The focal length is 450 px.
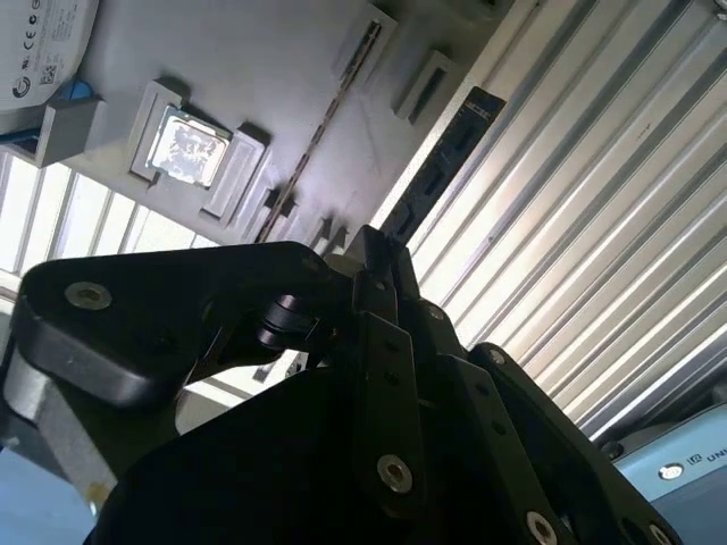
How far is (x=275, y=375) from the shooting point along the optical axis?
0.34 metres

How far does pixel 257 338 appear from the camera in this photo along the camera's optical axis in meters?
0.10

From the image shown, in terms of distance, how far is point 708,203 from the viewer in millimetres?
267

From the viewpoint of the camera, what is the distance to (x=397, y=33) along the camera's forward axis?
0.22 meters

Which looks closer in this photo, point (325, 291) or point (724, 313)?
point (325, 291)

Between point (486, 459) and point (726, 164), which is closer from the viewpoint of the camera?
point (486, 459)

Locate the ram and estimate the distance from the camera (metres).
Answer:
(453, 153), 0.137 metres

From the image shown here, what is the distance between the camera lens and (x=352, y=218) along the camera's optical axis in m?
0.27

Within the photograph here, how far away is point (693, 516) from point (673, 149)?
30.1 centimetres

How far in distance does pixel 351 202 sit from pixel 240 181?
0.209ft

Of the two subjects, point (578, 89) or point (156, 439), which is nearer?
point (156, 439)

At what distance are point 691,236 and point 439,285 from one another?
15.9cm

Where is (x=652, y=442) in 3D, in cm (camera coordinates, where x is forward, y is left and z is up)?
(31.8, -20.7, -12.2)

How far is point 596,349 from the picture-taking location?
0.32 m

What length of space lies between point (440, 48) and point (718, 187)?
186 millimetres

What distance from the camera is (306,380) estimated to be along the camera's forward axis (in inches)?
3.32

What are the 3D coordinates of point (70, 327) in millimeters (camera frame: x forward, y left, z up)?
(66, 43, -8)

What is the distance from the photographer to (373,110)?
23.8cm
